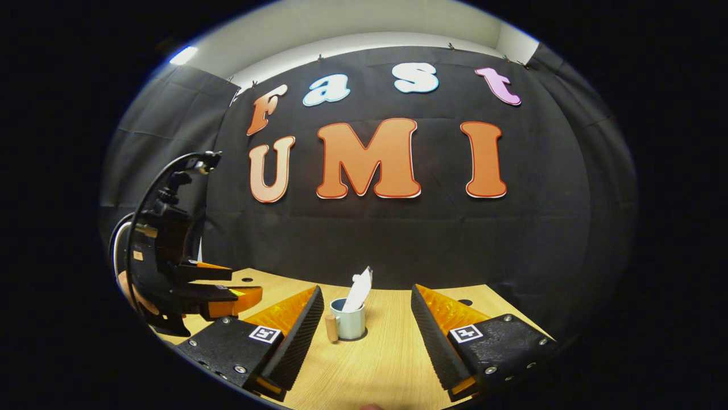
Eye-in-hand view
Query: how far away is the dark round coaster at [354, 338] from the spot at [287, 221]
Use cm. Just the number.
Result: 54.4
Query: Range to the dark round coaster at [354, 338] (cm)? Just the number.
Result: 31.6
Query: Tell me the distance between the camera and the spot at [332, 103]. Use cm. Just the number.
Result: 60.0
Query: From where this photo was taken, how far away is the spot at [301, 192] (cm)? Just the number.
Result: 64.8
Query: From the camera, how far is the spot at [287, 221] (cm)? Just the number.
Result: 68.0
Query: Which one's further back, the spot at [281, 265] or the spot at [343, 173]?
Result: spot at [281, 265]
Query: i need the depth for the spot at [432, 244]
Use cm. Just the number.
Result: 54.1
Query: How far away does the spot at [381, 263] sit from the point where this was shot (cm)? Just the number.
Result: 59.5
